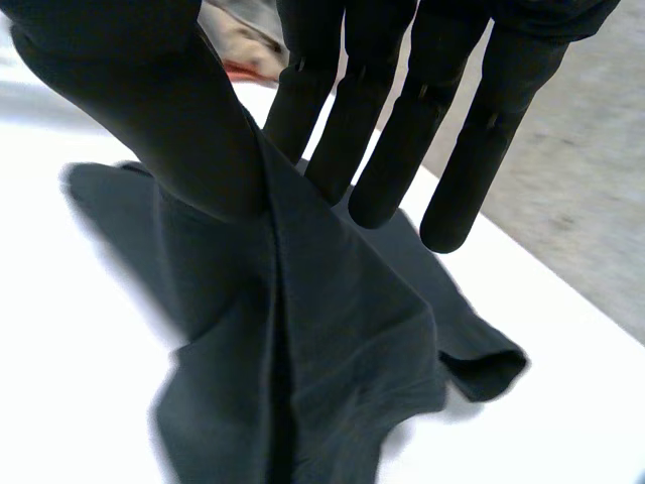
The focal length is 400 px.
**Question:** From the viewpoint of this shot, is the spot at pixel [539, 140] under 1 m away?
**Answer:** yes

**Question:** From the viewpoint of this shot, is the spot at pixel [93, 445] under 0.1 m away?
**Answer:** no

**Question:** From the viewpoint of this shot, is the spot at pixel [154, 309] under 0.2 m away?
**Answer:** no

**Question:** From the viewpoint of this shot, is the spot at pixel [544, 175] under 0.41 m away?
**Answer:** no

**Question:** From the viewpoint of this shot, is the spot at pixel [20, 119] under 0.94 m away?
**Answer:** yes

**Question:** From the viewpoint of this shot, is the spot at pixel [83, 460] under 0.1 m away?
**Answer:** no

